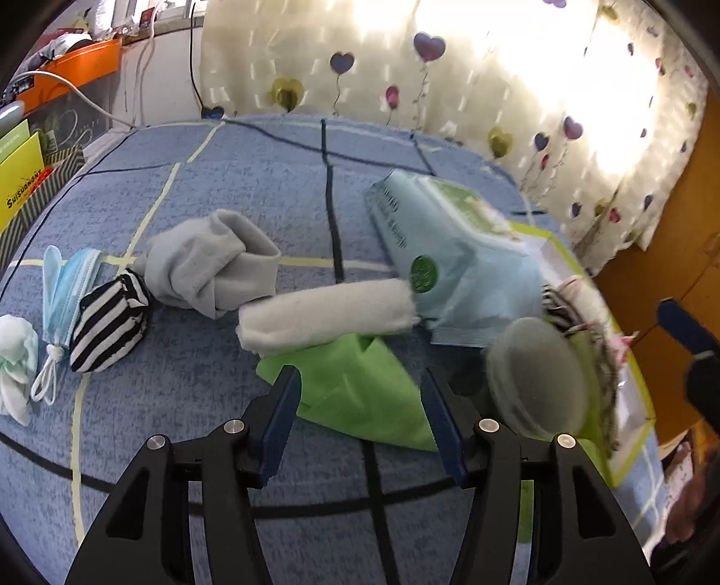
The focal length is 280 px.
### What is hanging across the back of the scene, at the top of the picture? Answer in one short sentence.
It is a pale curtain with a pattern of heart-shaped balloons.

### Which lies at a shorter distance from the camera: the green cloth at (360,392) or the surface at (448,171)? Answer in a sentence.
The green cloth at (360,392) sits closer.

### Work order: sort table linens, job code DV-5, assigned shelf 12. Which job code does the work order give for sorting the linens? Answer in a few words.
Job code DV-5

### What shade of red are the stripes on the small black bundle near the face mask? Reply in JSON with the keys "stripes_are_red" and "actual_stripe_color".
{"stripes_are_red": false, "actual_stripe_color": "white"}

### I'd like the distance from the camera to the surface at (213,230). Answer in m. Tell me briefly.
Close to 0.128 metres.

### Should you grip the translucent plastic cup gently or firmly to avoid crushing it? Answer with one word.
Gently

